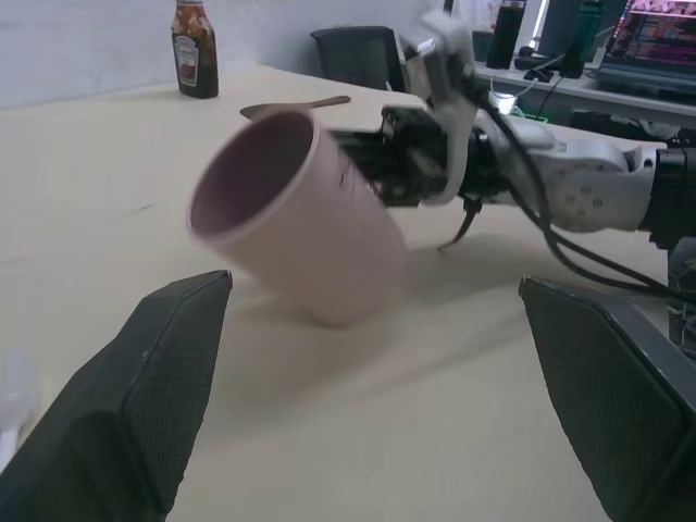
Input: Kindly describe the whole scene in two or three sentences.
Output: A robotic arm with black cables extends from the right over a pale tabletop and holds a tilted pink cup, while two dark gripper fingers frame the foreground. A bottle with a dark label and a brown spoon-like utensil rest farther back on the table, and part of a white plastic utensil is visible at the left edge. In the background are a dark chair and a desk with a screen displaying lines of coloured text.
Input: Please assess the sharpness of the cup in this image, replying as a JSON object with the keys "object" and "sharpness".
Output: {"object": "cup", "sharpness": "slightly blurred"}
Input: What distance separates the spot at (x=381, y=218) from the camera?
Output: 0.235 meters
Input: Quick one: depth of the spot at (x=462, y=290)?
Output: 0.302 meters
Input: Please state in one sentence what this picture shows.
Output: The picture shows a robotic arm holding a tilted pink cup above a pale table, viewed from between the dark fingers of another gripper.
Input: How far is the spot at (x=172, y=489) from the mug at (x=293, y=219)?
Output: 0.133 meters
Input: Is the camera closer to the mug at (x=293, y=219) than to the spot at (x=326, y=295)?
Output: Yes
